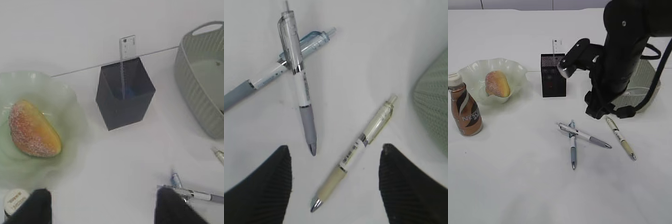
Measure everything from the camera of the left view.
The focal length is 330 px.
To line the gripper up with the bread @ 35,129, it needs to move 4 inches left.
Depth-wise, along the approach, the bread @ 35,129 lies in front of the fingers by 16 inches.
